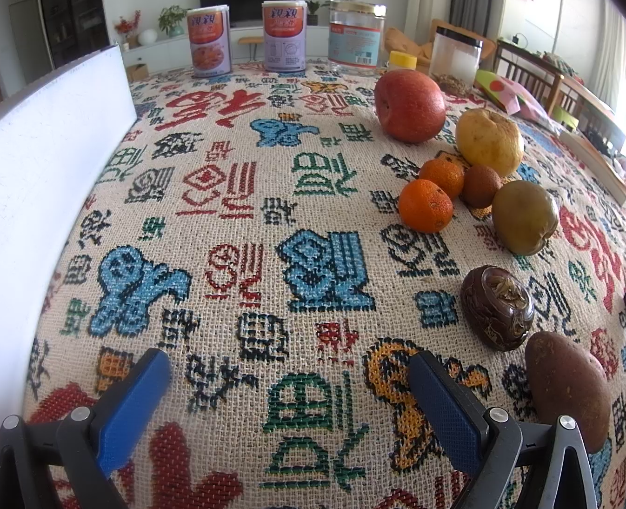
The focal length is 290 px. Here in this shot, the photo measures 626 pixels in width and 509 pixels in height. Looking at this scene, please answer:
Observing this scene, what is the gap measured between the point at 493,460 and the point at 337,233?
0.132 meters

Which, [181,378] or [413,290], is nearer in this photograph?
[181,378]

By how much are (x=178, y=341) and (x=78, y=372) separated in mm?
57

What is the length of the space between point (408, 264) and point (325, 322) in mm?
58

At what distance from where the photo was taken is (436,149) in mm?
237

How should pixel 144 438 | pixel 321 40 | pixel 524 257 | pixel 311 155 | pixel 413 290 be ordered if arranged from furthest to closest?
pixel 321 40 → pixel 311 155 → pixel 524 257 → pixel 413 290 → pixel 144 438

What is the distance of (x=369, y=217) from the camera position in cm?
17.0

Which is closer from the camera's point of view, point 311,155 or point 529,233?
point 529,233

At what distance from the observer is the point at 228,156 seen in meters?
0.207

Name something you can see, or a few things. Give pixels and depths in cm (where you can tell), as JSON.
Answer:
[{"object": "plastic jar", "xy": [456, 58], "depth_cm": 35.9}, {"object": "yellow pear", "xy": [489, 141], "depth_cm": 19.4}, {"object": "white board", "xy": [11, 205]}, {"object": "glass jar", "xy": [353, 35]}, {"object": "small brown fruit", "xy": [480, 186], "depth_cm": 17.1}, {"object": "red apple", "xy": [409, 105], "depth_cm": 19.9}]

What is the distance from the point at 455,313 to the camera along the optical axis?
0.130 m

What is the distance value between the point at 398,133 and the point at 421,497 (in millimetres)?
247

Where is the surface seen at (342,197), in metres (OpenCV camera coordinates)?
(0.019, -0.036, 0.179)

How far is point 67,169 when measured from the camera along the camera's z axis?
0.142 meters

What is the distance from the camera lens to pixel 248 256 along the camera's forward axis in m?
0.145

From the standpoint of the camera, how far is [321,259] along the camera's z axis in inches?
5.77

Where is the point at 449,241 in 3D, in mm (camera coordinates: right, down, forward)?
(84, -9, 162)

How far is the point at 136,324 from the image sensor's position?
0.114 m
